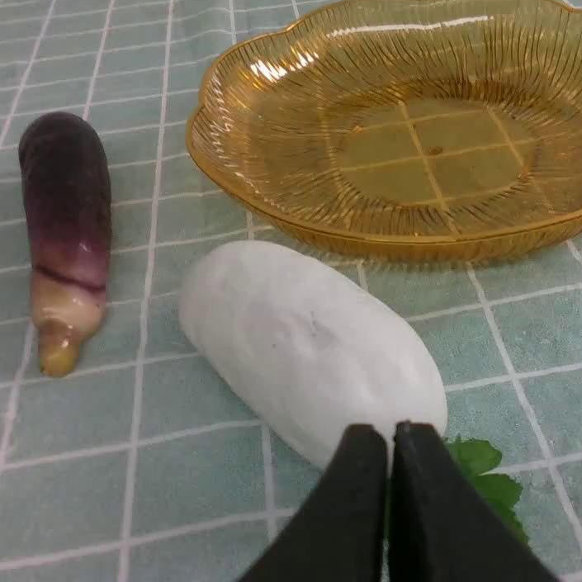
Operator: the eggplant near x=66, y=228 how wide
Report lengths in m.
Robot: 0.034
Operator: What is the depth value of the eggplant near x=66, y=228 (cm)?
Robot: 32.1
